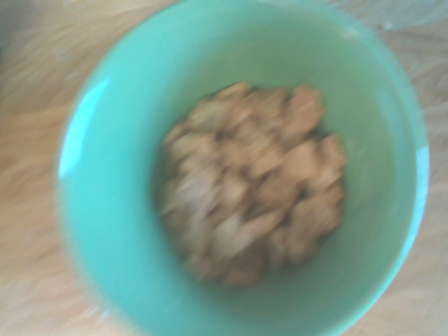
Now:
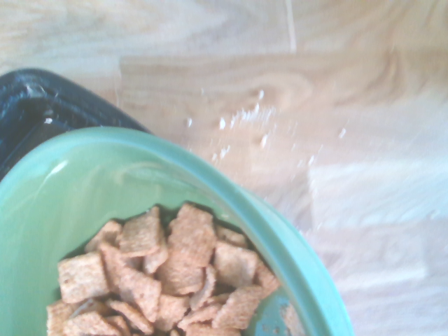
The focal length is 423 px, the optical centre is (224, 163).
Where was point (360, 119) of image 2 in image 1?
out of view
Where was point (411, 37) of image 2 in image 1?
out of view
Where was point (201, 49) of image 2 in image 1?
out of view
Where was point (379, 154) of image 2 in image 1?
out of view
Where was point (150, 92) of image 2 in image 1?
out of view
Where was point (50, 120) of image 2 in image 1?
out of view
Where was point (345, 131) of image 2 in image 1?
out of view
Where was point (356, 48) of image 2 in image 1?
out of view
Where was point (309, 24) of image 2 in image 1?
out of view
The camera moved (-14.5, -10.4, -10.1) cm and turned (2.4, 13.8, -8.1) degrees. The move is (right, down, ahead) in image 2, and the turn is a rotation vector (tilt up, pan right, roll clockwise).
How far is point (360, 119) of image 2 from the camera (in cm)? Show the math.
In image 1: out of view, so can't triangulate
Depth by eye ≈ 37.3 cm
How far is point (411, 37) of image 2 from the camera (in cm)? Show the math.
In image 1: out of view, so can't triangulate
Depth by eye ≈ 38.9 cm
